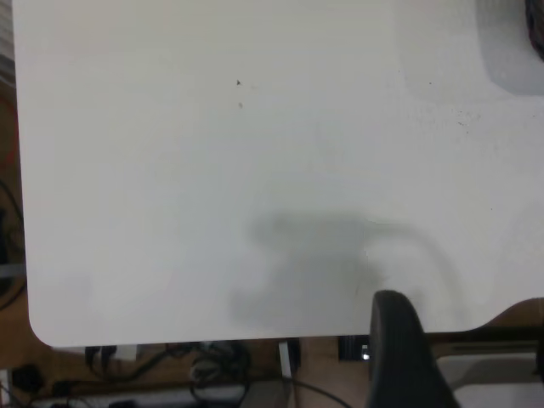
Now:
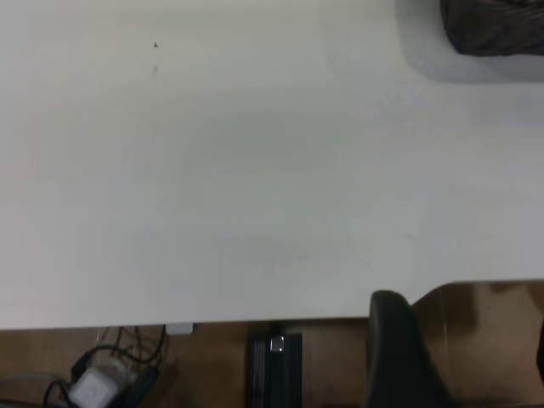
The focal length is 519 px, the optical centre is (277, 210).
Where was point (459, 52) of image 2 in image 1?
[542, 60]
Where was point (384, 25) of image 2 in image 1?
[464, 37]
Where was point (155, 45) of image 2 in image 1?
[239, 83]
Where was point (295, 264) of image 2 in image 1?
[379, 286]
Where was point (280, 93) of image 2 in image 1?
[359, 121]
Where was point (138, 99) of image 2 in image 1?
[229, 137]
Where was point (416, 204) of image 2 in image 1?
[496, 225]
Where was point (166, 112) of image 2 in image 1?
[254, 148]
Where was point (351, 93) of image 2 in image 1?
[430, 115]
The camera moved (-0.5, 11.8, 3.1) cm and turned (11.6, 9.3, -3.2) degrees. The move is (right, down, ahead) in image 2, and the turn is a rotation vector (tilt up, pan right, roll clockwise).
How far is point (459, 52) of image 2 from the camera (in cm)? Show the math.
In image 1: (542, 60)
Lens distortion: small
With the camera's turn undone = (542, 60) rotated by (-11.6, -9.3, 3.2) degrees = (441, 186)
Disparity in y = 186 - 52 = 134 px
Pixels from centre = 186 - 210 = -24 px
Depth = (focal length · move down - pixels from centre · move ahead) / disparity = (519 · 11.8 - (-24) · 3.1) / 134 = (6124.2 - (-74.4)) / 134 = 6198.6 / 134 = 46.3 cm
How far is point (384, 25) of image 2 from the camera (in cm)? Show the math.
In image 1: (464, 37)
Lens distortion: small
With the camera's turn undone = (464, 37) rotated by (-11.6, -9.3, 3.2) degrees = (373, 160)
Disparity in y = 160 - 25 = 135 px
Pixels from centre = 160 - 210 = -50 px
Depth = (focal length · move down - pixels from centre · move ahead) / disparity = (519 · 11.8 - (-50) · 3.1) / 135 = (6124.2 - (-155)) / 135 = 6279.2 / 135 = 46.5 cm
